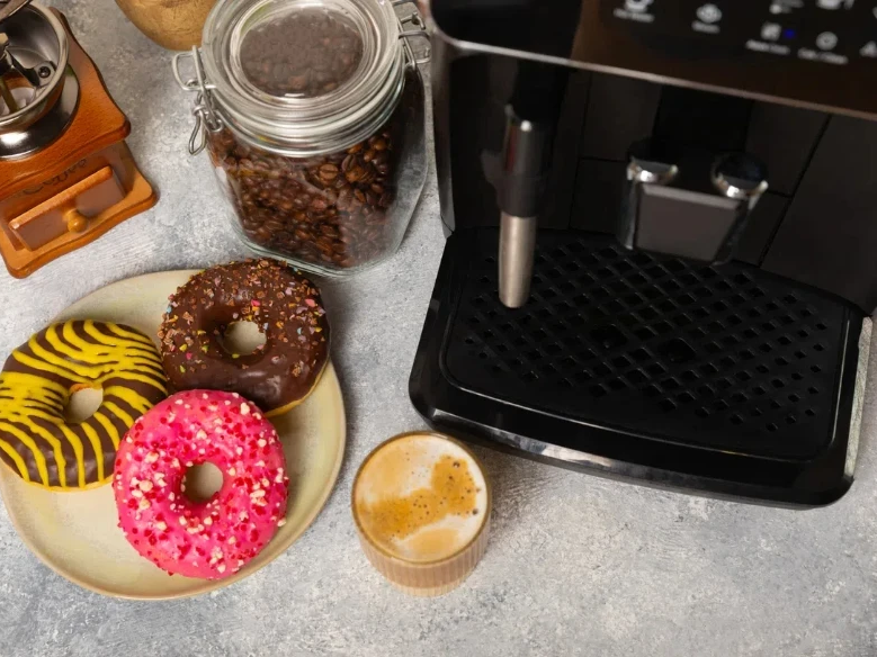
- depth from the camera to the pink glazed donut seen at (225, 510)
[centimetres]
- 79.3 cm
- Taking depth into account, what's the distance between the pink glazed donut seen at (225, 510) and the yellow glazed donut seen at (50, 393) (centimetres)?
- 13.0 cm
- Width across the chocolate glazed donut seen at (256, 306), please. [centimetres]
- 9.4 cm
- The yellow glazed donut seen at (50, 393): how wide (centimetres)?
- 10.5 cm
